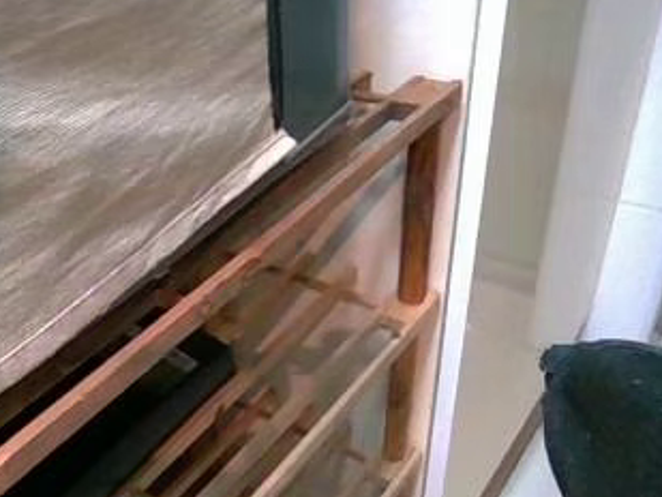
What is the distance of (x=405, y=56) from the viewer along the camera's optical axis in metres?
0.67

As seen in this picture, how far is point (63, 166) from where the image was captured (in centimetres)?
32.0

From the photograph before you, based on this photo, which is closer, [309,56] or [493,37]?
[309,56]

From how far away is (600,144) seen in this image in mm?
978

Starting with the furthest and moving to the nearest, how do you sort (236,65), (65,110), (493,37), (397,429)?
1. (397,429)
2. (493,37)
3. (236,65)
4. (65,110)

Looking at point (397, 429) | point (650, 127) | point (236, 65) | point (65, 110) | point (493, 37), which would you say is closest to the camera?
point (65, 110)

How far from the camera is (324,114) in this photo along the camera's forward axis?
0.52m

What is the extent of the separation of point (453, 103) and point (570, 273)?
0.44m

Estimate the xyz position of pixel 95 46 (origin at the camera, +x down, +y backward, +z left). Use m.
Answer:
(-0.077, -0.321, 0.089)

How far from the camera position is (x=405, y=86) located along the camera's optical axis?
65.5 centimetres

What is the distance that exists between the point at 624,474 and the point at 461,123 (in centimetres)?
60.3

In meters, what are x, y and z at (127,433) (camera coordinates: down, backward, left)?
(0.123, -0.556, 0.134)

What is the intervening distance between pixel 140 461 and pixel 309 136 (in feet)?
0.78

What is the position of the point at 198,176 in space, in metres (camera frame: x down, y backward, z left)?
(-0.034, -0.404, 0.063)

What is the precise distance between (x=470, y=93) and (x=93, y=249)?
39.3cm

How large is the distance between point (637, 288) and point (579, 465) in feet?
3.82

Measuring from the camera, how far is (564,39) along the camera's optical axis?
0.76m

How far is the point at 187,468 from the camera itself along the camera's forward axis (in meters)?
0.60

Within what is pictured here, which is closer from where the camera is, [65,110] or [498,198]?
[65,110]

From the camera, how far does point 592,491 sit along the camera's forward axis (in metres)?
0.10

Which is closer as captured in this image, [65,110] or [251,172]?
[65,110]

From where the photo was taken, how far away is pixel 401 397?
79.4 centimetres

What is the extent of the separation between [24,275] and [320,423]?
35.2 centimetres
